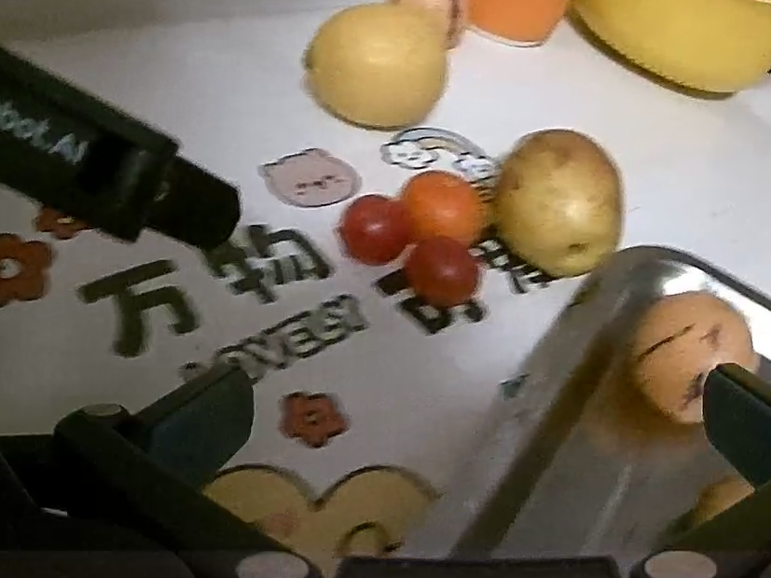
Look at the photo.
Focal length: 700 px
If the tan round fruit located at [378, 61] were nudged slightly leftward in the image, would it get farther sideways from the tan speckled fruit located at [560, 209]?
yes
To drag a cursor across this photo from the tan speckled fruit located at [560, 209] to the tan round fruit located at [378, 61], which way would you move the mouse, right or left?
left
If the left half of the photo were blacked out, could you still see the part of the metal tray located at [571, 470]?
yes
